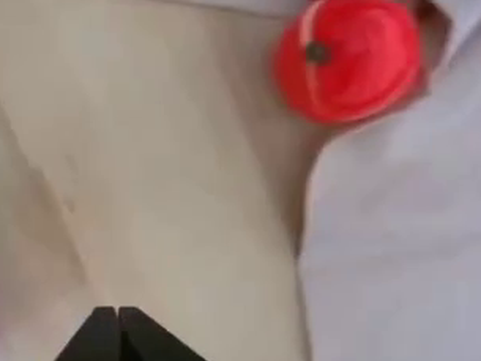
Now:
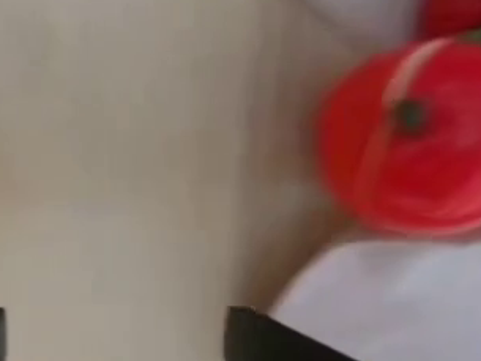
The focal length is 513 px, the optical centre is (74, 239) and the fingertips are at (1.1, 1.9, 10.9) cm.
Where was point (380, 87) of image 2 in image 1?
[296, 41]
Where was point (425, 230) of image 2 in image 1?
[366, 111]
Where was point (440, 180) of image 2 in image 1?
[355, 78]
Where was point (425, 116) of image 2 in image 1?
[327, 47]
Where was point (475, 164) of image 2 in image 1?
[368, 61]
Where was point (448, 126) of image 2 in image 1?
[343, 46]
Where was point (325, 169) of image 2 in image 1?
[290, 100]
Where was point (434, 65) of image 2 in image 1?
[320, 16]
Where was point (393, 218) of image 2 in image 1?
[344, 112]
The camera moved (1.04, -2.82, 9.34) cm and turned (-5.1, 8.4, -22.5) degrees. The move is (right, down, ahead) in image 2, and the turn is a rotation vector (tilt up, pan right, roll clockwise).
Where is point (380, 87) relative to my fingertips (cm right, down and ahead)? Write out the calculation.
Match in image 1: (296, 41)
Lens distortion: small
With the camera's turn undone = (296, 41) rotated by (5.1, -8.4, 22.5) degrees = (283, 86)
Shift in x = 283 - 380 = -97 px
Pixels from centre = 283 - 74 = 209 px
Depth = (focal length * move right - pixels from centre * move ahead) / shift = (513 * 1.04 - 209 * 9.34) / (-97) = (533.52 - 1952.06) / (-97) = -1418.54 / (-97) = 14.6 cm
Right of the camera = (x - centre x) * depth / focal length = (380 - 74) * 14.6 / 513 = 8.7 cm
Down from the camera = (y - centre y) * depth / focal length = (87 - 239) * 14.6 / 513 = -4.3 cm
Offset = (right, down, depth) - fingertips = (8.7, -4.3, 14.6) - (1.1, 1.9, 10.9) = (7.6, -6.2, 3.7) cm
Would the fingertips close on that exact spot? no
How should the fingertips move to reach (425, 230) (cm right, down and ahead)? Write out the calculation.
Match in image 1: (366, 111)
Lens distortion: small
With the camera's turn undone = (366, 111) rotated by (5.1, -8.4, 22.5) degrees = (312, 176)
Shift in x = 312 - 425 = -113 px
Pixels from centre = 312 - 74 = 238 px
Depth = (focal length * move right - pixels from centre * move ahead) / shift = (513 * 1.04 - 238 * 9.34) / (-113) = (533.52 - 2222.92) / (-113) = -1689.4 / (-113) = 15.0 cm
Right of the camera = (x - centre x) * depth / focal length = (425 - 74) * 15.0 / 513 = 10.3 cm
Down from the camera = (y - centre y) * depth / focal length = (230 - 239) * 15.0 / 513 = -0.3 cm
Offset = (right, down, depth) - fingertips = (10.3, -0.3, 15.0) - (1.1, 1.9, 10.9) = (9.2, -2.2, 4.1) cm
Would the fingertips close on that exact spot? no
